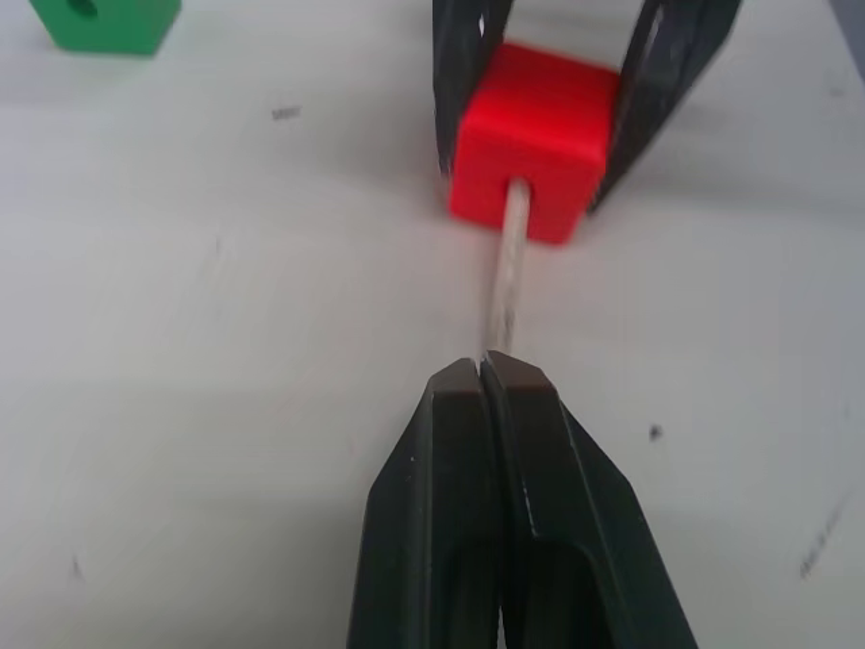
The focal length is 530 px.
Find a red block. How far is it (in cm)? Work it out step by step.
Position in the image: (535, 125)
Edge pixels: (462, 124), (605, 163)
Span in pixels = √((605 - 462)² + (163 - 124)²) = 148 px
True span ≈ 2.9 cm
Distance from the camera = focal length × true span / span in pixels = 530 × 2.9 / 148 = 10.4 cm
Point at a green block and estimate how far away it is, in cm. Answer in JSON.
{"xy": [83, 26], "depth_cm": 14.6}
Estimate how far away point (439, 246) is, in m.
0.122
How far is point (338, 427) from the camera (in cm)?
9.9
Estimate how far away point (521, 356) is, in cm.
10.8
